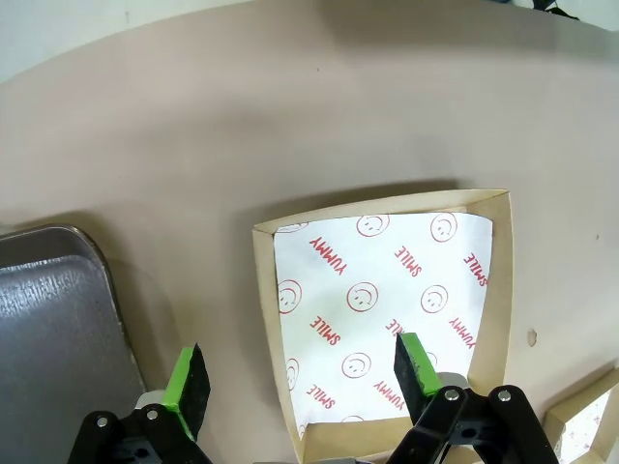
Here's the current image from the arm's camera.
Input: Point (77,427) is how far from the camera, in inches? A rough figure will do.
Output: 7 in
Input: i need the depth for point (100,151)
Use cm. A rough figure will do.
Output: 16 cm
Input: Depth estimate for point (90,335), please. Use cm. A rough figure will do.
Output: 17 cm
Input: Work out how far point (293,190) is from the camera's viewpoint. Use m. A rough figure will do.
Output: 0.18 m
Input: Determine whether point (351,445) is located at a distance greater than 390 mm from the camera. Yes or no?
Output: No
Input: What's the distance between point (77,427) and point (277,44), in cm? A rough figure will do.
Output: 28 cm
